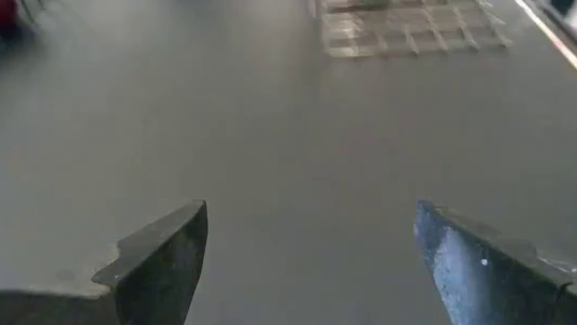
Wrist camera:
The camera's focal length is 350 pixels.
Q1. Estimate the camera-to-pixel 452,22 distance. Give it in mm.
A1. 333 mm.

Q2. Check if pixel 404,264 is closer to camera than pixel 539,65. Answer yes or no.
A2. Yes.

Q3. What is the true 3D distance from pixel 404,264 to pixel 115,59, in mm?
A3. 323 mm.

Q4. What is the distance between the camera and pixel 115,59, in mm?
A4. 343 mm.

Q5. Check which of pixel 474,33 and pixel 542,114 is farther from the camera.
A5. Pixel 474,33.

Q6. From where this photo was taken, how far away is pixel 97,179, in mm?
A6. 253 mm.

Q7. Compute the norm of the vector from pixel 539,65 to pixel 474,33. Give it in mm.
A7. 62 mm.

